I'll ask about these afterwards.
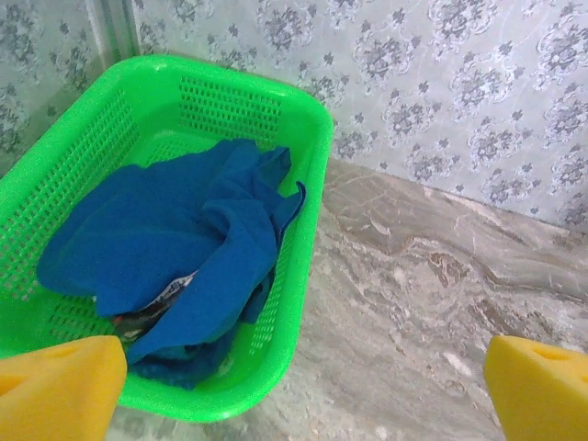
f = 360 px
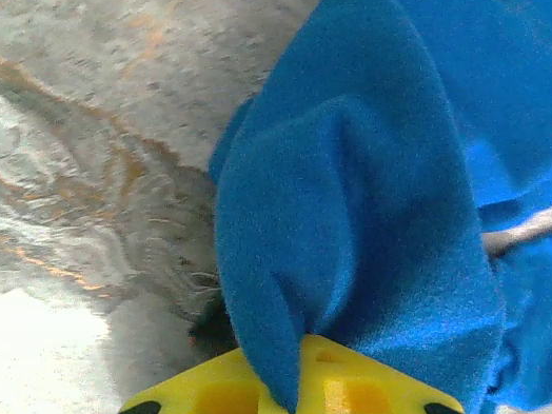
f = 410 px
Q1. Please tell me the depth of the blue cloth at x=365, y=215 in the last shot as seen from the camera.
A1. 4.5 inches

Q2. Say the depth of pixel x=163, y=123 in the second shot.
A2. 5.4 inches

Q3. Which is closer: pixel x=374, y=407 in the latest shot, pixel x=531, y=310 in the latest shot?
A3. pixel x=374, y=407 in the latest shot

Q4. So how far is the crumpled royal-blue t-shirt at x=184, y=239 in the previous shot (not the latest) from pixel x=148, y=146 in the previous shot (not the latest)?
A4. 8.7 inches

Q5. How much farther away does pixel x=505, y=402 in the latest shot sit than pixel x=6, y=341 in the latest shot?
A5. 4.7 inches

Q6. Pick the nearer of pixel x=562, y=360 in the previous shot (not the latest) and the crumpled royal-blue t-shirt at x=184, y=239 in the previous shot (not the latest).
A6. pixel x=562, y=360 in the previous shot (not the latest)

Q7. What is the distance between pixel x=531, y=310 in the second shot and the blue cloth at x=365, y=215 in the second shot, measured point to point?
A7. 8.2 inches

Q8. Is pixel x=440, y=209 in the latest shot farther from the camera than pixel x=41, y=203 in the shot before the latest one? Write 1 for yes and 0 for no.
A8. 0

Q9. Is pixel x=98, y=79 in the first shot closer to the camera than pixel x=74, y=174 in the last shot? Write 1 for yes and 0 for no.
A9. 0

